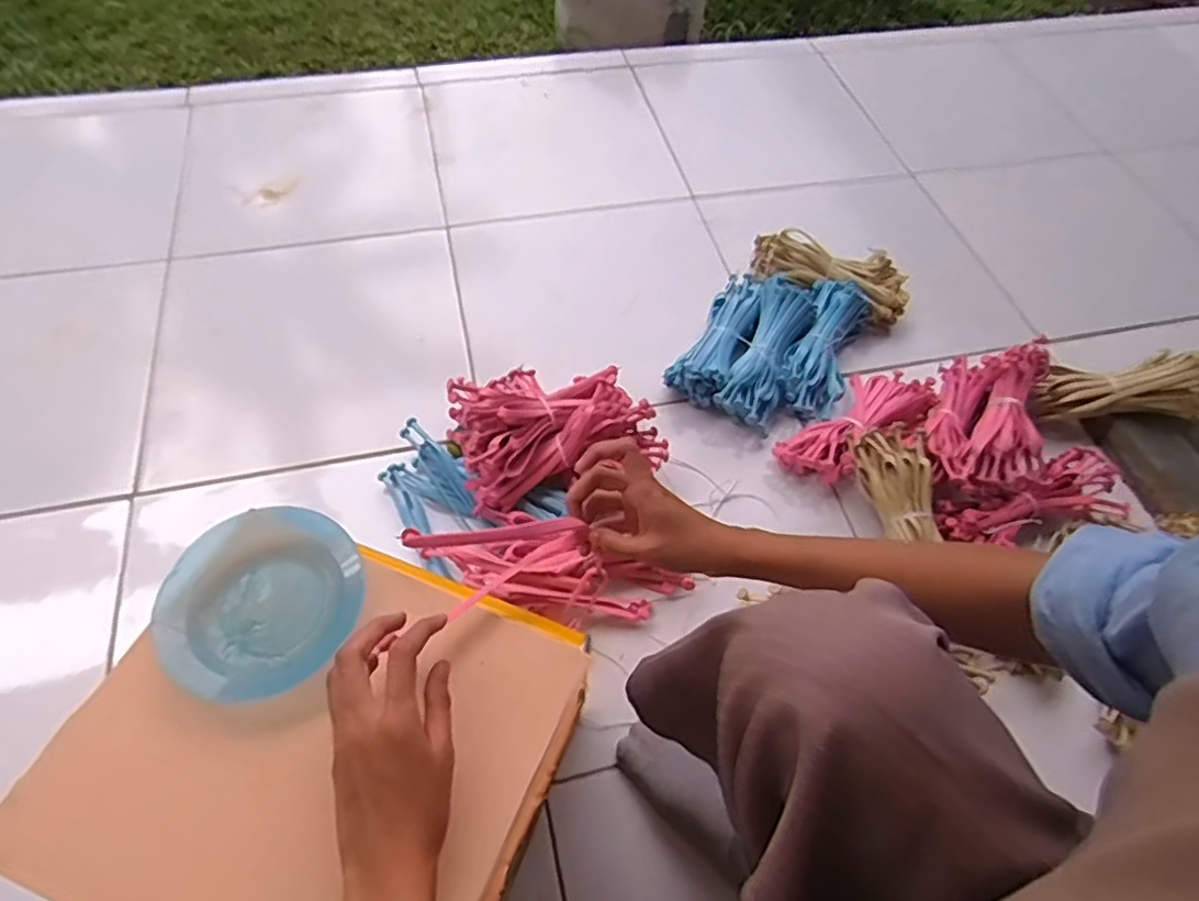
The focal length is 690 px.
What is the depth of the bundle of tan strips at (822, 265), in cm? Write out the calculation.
Opposite edges: (756, 236), (909, 299)
Real span ≈ 23.6 cm
Span in the image = sqrt((909 - 756)^2 + (299 - 236)^2) = 165 px
Distance from the camera = focal length * real span / span in the image = 690 * 23.6 / 165 = 98.7 cm
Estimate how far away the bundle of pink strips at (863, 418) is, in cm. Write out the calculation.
Opposite edges: (803, 475), (930, 378)
Real span ≈ 19.8 cm
Span in the image = sqrt((930 - 803)^2 + (475 - 378)^2) = 160 px
Distance from the camera = focal length * real span / span in the image = 690 * 19.8 / 160 = 85.4 cm
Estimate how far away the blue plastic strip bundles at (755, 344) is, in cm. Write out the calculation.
Opposite edges: (663, 379), (845, 379)
Real span ≈ 24.1 cm
Span in the image = 845 - 663 = 182 px
Distance from the camera = focal length * real span / span in the image = 690 * 24.1 / 182 = 91.4 cm
